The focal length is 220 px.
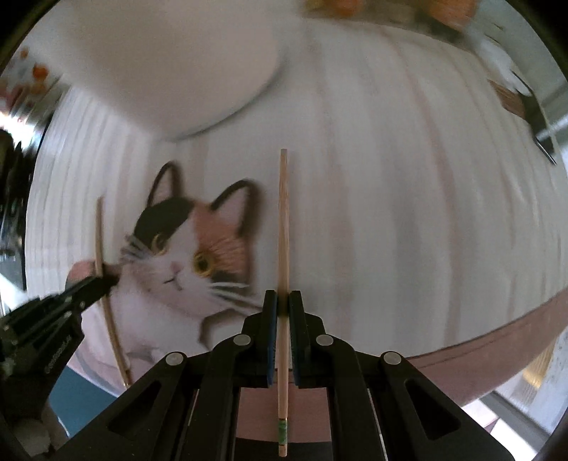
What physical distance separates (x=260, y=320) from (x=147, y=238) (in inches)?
4.76

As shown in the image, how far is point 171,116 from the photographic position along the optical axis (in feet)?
0.468

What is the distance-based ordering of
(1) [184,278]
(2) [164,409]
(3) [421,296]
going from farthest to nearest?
(1) [184,278], (3) [421,296], (2) [164,409]

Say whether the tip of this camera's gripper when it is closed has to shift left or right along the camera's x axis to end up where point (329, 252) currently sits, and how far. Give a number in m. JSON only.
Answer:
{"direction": "right", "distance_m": 0.028}

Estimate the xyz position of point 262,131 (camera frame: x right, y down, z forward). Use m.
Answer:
(-0.015, -0.079, 0.143)

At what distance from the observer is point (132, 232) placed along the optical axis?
15.3 cm

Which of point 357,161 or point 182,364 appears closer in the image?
point 182,364

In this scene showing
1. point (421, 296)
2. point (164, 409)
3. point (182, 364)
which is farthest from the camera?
point (421, 296)

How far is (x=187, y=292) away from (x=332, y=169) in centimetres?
13.1

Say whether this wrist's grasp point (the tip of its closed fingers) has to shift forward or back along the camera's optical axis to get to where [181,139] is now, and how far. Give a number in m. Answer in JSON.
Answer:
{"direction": "forward", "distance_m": 0.023}

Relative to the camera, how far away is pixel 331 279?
132 mm

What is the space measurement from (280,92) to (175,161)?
10.0cm

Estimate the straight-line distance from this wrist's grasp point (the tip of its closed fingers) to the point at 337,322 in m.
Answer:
0.037

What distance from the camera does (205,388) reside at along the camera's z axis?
5.1 cm

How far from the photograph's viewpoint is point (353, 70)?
5.36 inches

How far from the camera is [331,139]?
5.35 inches

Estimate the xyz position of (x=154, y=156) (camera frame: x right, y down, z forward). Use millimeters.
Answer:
(-111, -74, 155)

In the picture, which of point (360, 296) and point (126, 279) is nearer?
point (360, 296)

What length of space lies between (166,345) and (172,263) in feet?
0.229

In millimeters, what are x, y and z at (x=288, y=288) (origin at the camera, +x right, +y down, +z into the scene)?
(3, 27, 123)

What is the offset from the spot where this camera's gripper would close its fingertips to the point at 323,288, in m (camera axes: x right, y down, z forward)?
(0.024, -0.007, 0.003)

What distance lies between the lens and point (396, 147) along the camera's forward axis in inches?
5.11

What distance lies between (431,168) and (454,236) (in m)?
0.052

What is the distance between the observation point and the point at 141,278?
149mm

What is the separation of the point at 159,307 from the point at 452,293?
22.2 centimetres

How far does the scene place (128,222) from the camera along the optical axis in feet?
0.506
